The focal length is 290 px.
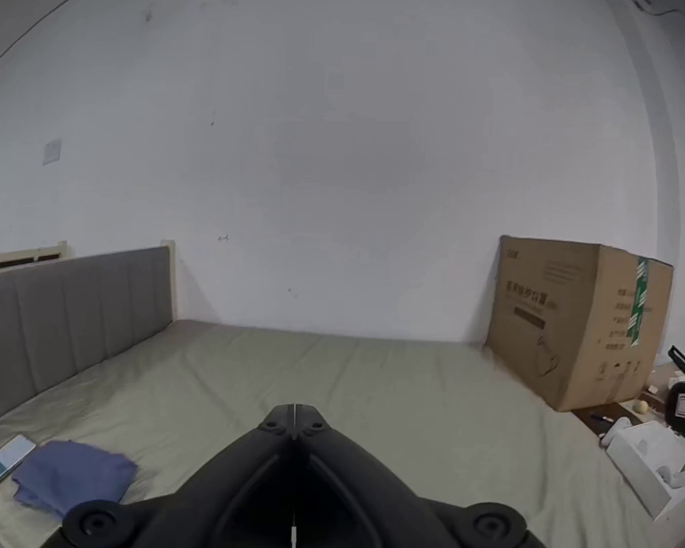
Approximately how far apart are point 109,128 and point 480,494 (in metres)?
2.129

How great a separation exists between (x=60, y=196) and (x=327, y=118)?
1707mm

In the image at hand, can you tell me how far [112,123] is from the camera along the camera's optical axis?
1115 millimetres

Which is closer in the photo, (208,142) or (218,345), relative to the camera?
(218,345)

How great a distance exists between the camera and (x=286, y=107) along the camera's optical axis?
3.719 ft

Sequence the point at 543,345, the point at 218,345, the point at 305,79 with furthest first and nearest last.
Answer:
the point at 305,79, the point at 218,345, the point at 543,345

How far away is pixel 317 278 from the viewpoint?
124.0cm

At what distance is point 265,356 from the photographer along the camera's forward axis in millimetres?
946

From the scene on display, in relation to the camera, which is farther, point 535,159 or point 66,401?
point 535,159

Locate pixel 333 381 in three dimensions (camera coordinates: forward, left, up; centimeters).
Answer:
(82.8, 2.1, -32.3)

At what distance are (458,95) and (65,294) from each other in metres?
1.705

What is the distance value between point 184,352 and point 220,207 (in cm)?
66.8

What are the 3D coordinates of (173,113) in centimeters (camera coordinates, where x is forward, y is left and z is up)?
(112.4, 81.3, 82.9)

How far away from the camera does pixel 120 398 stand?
0.544m

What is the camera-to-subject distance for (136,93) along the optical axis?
109.5 cm

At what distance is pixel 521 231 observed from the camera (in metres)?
1.196

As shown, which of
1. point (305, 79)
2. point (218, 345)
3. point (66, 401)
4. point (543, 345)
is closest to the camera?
point (66, 401)

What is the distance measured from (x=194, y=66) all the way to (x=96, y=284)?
1.182 metres

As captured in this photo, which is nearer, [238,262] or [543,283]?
[543,283]

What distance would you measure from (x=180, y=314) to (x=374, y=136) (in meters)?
1.242

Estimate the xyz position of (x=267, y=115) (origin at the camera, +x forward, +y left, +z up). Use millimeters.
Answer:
(1138, 314, 721)

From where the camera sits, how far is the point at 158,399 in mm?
587

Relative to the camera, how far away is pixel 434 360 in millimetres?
1031
